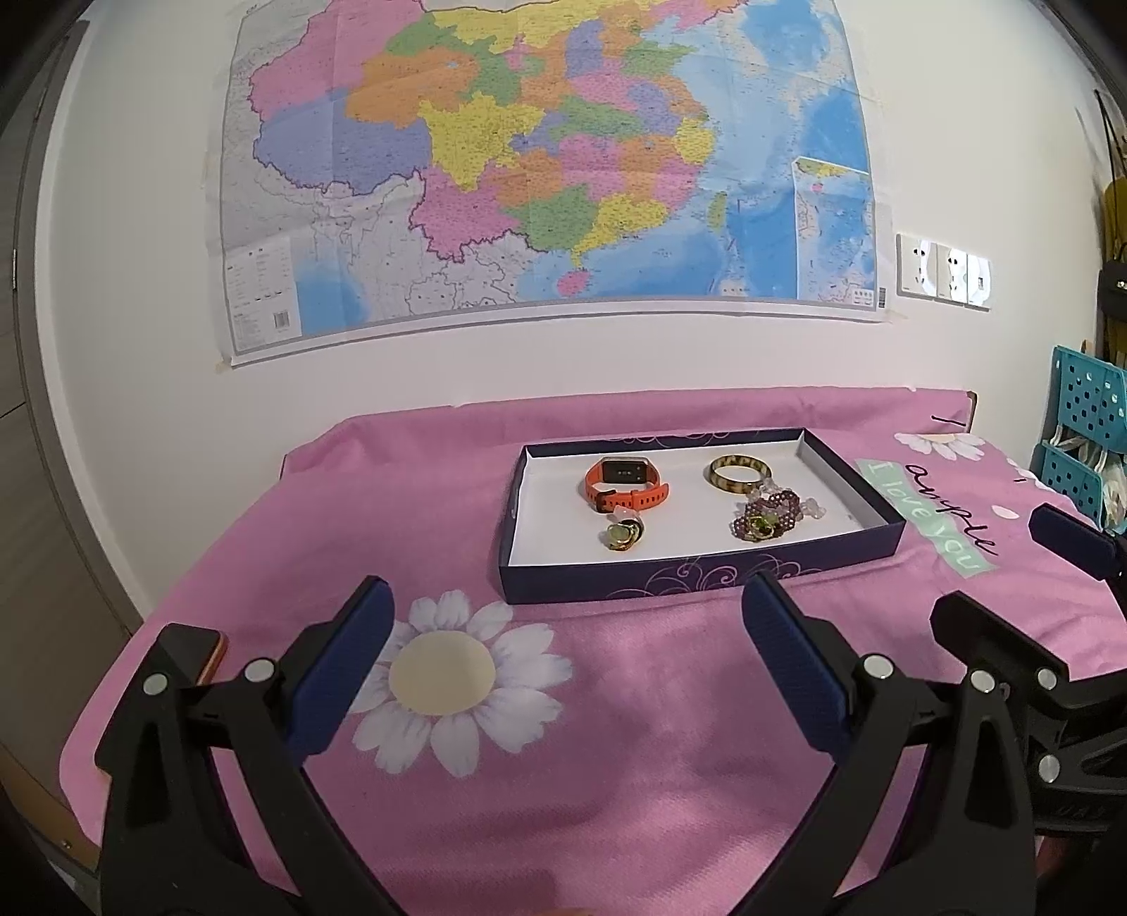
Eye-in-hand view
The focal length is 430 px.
If the box drawn around the map is expanded until it covers the orange watch too, which vertical edge of the box stays where it was, the right or left one?

left

If you nudge a selection box from the orange watch to the map on this image using arrow keys, do you press left or right?

left

